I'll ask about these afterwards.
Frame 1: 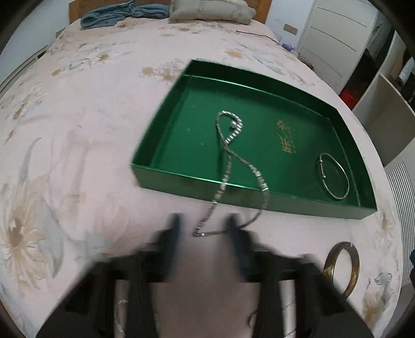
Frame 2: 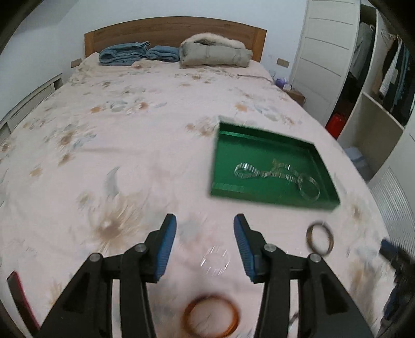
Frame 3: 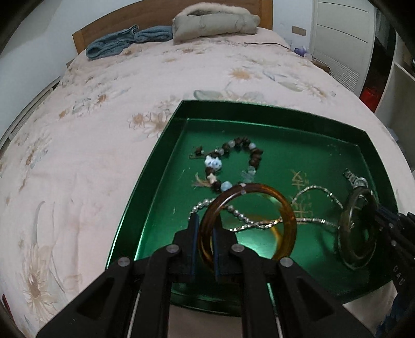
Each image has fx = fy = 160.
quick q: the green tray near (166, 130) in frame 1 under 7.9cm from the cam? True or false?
False.
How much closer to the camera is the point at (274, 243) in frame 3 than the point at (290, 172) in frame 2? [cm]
23.4cm.
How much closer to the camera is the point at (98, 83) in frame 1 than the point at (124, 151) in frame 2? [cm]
13.1cm.
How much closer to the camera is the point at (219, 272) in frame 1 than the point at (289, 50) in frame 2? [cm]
111.8cm.
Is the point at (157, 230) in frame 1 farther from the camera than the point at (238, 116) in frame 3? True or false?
False.
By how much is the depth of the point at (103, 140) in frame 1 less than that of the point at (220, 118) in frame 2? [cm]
32.7cm.
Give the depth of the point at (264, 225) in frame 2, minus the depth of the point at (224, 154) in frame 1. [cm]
9.5cm.
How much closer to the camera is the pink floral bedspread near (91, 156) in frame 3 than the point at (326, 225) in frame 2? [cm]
6.4cm.
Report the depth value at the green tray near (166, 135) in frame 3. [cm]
About 16.8cm.
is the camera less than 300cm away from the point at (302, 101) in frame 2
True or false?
True.
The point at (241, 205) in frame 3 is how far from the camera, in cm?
About 14.0cm.
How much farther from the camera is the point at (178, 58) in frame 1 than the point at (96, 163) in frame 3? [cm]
8.8cm.
